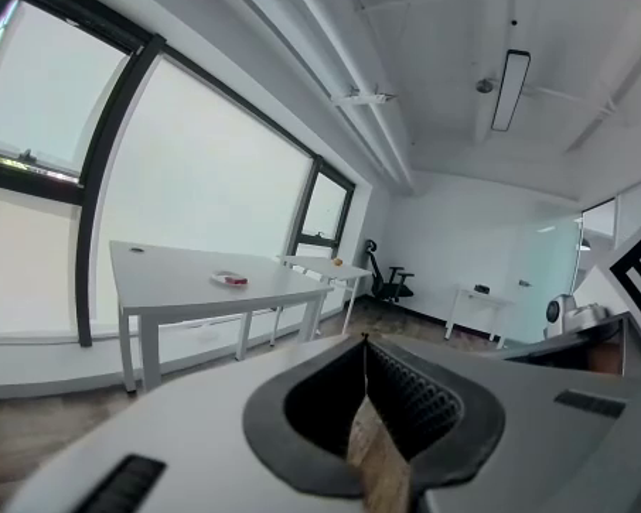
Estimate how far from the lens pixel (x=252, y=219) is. 1.86 m
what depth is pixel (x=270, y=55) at 1.02 m
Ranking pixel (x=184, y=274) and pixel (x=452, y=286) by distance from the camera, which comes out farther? pixel (x=452, y=286)
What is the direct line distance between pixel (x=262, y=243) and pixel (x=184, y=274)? 1.29 m
